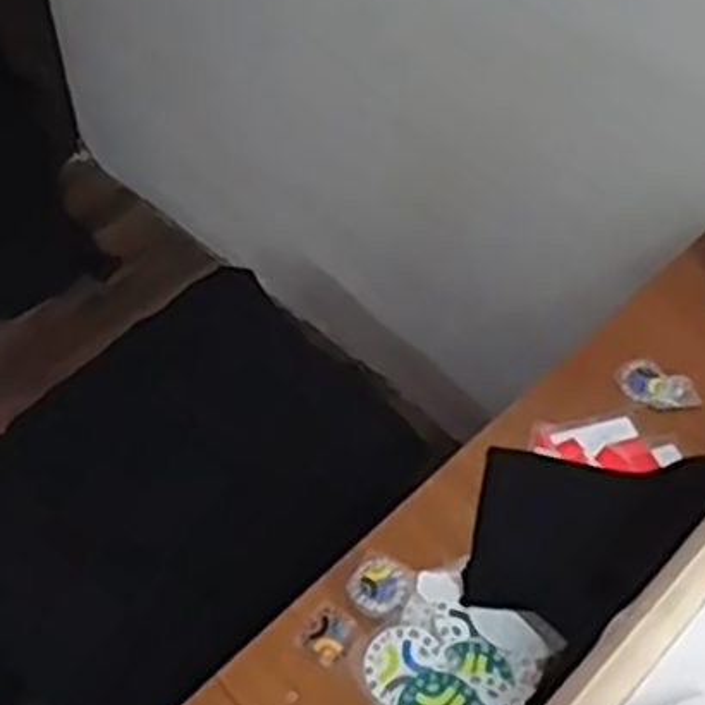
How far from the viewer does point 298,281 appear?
6.561 feet

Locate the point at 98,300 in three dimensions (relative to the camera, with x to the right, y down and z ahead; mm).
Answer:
(-497, -102, 2050)

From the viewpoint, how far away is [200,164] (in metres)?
2.192

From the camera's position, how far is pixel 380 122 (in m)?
1.720

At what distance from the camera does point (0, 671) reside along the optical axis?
1098 mm

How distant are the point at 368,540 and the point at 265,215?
1.405 metres

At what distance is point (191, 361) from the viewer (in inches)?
46.95

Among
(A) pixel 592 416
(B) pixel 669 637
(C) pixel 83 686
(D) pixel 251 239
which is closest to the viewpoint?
(B) pixel 669 637

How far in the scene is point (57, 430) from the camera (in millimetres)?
1174

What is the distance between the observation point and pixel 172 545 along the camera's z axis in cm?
113.3

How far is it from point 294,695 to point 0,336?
1.397 metres

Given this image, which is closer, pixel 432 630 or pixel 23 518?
pixel 432 630

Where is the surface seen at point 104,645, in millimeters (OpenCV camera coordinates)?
(-256, 301, 1094)

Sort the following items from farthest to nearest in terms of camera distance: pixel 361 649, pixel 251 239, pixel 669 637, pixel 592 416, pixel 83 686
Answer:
1. pixel 251 239
2. pixel 83 686
3. pixel 592 416
4. pixel 361 649
5. pixel 669 637

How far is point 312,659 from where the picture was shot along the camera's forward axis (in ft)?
2.605

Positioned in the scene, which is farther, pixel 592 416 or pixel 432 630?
pixel 592 416

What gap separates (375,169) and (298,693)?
1.118 m

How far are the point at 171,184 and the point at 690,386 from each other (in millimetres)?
1476

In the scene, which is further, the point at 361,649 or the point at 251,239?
the point at 251,239

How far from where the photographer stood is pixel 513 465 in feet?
2.977

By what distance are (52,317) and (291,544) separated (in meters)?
1.064

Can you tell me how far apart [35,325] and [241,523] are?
1.025 m

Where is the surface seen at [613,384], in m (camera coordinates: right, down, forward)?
(0.224, 0.027, 0.953)
